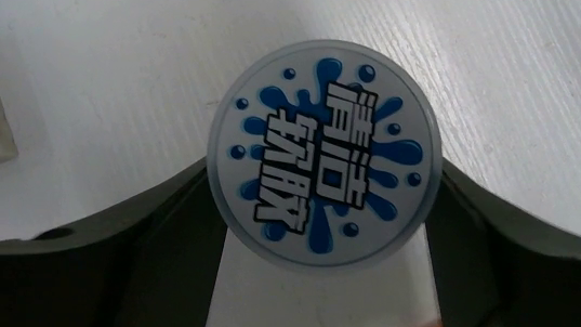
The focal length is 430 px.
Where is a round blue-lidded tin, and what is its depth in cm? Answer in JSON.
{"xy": [326, 151], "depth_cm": 11.1}
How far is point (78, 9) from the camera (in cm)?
18.9
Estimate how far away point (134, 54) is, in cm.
18.7
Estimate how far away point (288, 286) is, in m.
0.18
